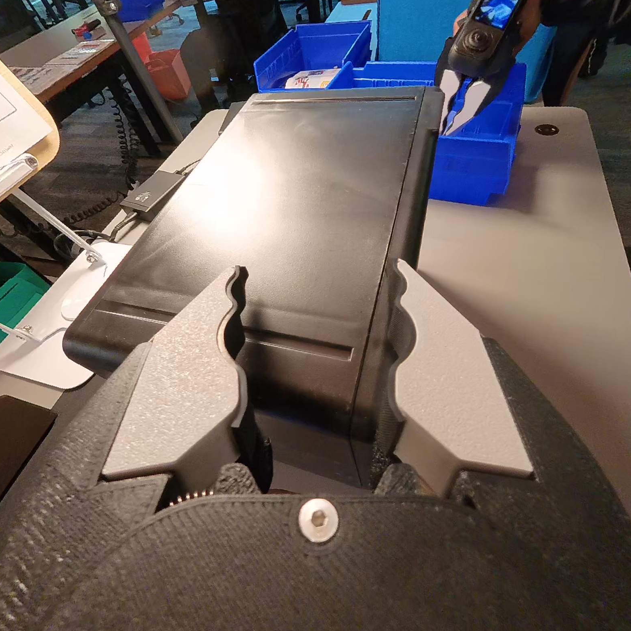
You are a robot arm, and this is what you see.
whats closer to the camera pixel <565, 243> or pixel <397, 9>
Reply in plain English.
pixel <565, 243>
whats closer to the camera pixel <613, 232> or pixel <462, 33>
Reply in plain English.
pixel <462, 33>
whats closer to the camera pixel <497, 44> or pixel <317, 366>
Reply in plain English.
pixel <317, 366>
